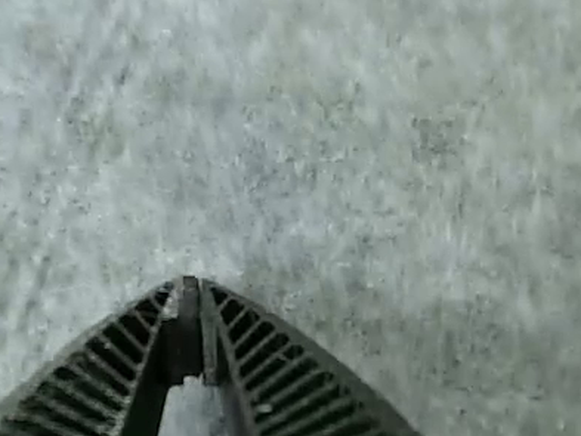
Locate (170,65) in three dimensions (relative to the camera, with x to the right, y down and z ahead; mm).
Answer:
(-22, -28, 121)

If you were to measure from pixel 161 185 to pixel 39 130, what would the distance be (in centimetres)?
2.5

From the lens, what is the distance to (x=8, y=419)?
86mm

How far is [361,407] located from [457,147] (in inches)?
2.06

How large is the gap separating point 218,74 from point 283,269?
37 mm

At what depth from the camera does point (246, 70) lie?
0.121 metres

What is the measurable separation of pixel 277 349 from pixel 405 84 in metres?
0.053

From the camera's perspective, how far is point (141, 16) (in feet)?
0.398

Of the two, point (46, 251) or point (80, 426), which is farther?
point (46, 251)

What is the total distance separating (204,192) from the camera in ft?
0.390

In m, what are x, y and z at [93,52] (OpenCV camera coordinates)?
(-0.036, -0.031, 0.121)

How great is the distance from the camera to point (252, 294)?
118 mm

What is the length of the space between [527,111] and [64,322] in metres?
0.089

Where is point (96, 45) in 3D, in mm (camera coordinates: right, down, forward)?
(-36, -32, 121)

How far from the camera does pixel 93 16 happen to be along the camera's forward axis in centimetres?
12.1

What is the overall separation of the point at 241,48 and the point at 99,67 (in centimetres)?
2.6

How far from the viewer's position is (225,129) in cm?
12.0

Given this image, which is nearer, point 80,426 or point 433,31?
point 80,426

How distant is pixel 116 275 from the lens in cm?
11.7

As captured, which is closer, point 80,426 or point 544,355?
point 80,426

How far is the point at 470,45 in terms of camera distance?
0.400ft
